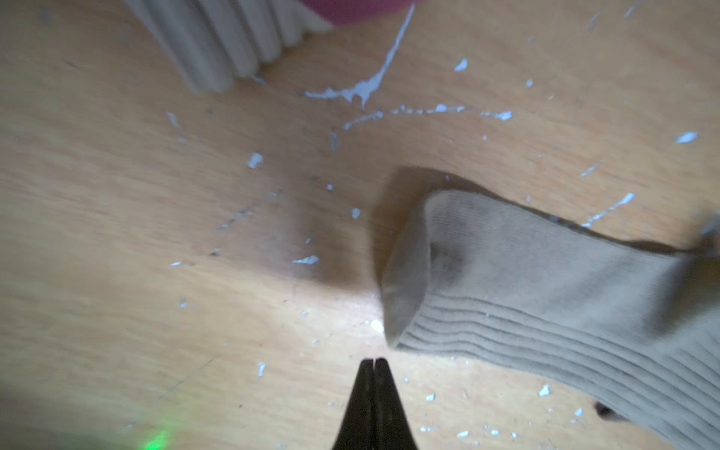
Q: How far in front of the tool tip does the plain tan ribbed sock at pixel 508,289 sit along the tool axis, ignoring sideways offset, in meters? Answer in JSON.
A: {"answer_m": 0.034}
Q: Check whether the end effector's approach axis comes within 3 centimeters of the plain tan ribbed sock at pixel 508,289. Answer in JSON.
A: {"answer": false}
